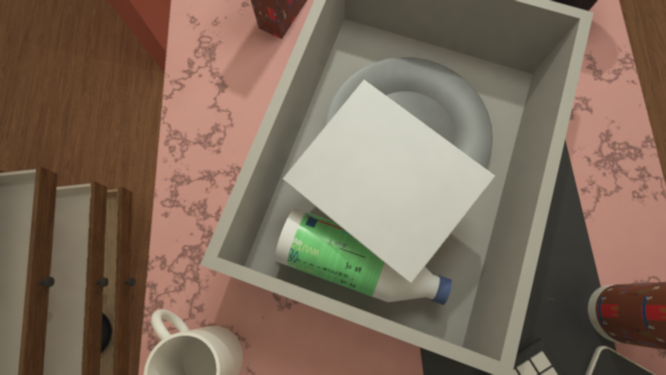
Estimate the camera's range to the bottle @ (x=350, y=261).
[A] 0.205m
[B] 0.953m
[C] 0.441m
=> [C] 0.441m
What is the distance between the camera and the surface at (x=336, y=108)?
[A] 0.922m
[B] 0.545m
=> [B] 0.545m
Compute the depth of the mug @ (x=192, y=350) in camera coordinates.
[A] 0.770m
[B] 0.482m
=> [B] 0.482m
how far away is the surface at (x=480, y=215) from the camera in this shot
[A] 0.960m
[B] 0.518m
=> [B] 0.518m
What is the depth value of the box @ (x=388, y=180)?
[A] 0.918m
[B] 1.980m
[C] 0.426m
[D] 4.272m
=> [C] 0.426m
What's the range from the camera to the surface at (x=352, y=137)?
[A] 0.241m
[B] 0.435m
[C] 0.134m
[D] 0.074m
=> [B] 0.435m
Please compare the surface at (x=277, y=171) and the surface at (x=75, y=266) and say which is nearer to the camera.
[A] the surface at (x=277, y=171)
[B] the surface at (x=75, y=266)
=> [A] the surface at (x=277, y=171)
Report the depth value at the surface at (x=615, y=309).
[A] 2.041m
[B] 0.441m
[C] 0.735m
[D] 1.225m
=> [B] 0.441m
